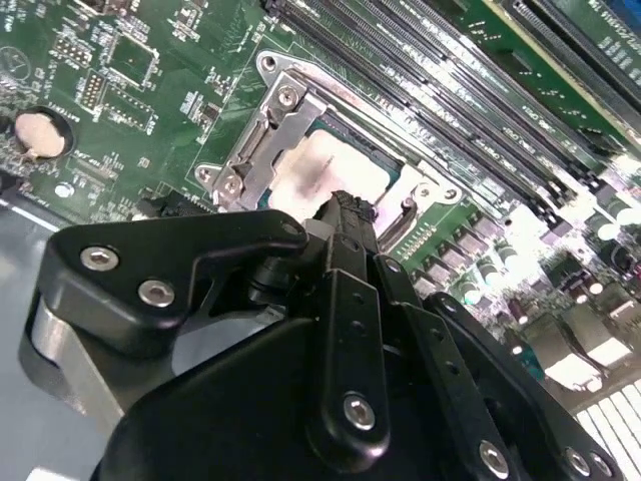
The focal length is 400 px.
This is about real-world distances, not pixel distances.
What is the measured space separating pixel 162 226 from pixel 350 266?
5.0cm

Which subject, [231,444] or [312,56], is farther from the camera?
[312,56]

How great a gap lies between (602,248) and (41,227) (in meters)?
0.266

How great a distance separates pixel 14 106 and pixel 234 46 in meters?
0.100

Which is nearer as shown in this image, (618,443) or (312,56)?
(312,56)

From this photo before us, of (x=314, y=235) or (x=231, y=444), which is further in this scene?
(x=314, y=235)

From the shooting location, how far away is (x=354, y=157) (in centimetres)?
16.2

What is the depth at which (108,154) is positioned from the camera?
0.175 m

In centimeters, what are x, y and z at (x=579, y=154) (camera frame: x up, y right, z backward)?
(3.4, 10.6, -15.9)

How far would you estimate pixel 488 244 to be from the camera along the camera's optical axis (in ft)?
0.616

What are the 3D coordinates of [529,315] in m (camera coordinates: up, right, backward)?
(-0.041, 0.112, -0.209)

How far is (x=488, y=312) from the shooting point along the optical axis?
211 mm

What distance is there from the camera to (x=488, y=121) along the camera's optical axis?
0.157m

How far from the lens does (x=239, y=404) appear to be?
0.062 metres

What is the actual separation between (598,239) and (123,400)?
0.204 meters

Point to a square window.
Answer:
[263, 135]

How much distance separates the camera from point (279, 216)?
0.112m

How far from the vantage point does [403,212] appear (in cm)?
18.0
